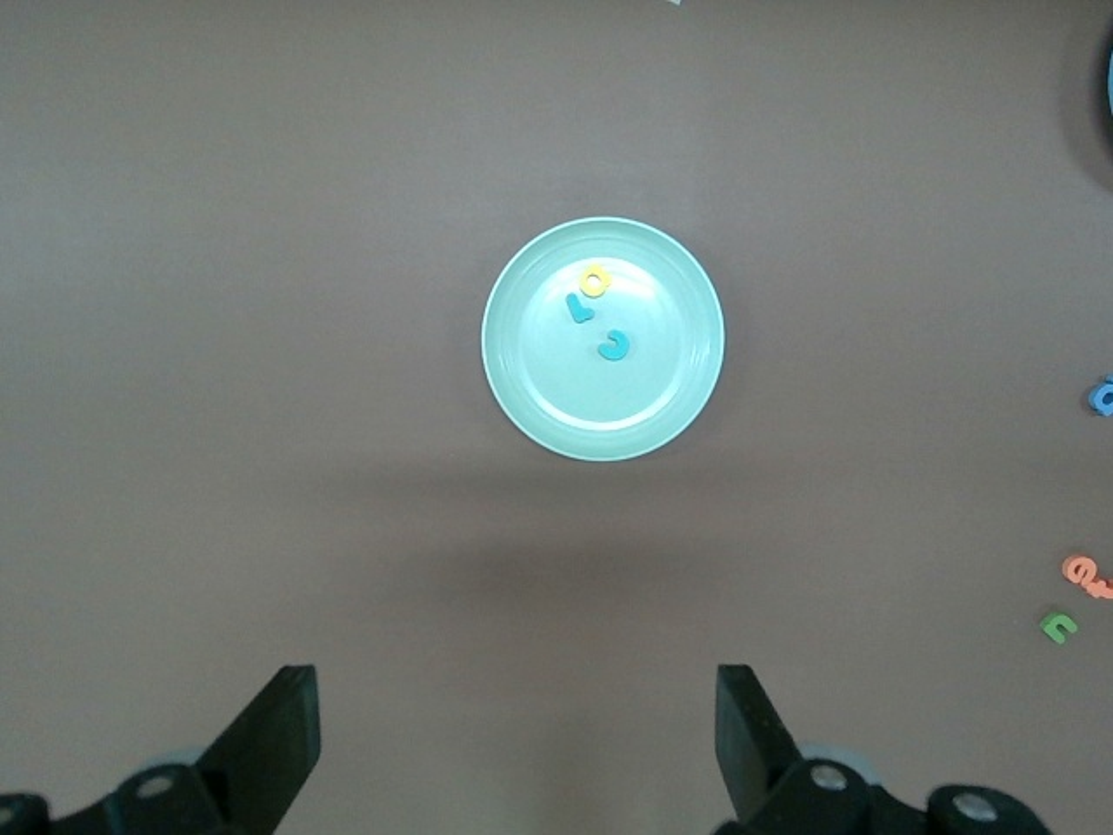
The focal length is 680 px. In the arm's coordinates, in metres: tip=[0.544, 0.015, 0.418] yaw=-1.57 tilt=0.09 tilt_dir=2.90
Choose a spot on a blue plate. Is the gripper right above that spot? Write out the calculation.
Blue plate: pixel (604, 313)
Going straight down, the gripper lands at: (560, 410)
Offset right in the picture: about 0.037 m
Offset up in the picture: about 0.081 m
Picture right, in the arm's axes = (cos(yaw), sin(yaw)) = (cos(-1.57), sin(-1.57)) = (0.001, -1.000)
Picture up, in the arm's axes = (-sin(yaw), cos(yaw)) = (1.000, 0.001)
Move = offset right * picture right + offset up * picture up = 0.037 * (0.001, -1.000) + 0.081 * (1.000, 0.001) = (0.081, -0.037) m
New position = tip + move = (0.544, 0.015) + (0.081, -0.037) = (0.625, -0.022) m
Distance to move = sqrt(0.081^2 + (-0.037)^2) = 0.089 m
Lined up (within 0.02 m)? 0.089 >= 0.02, so no
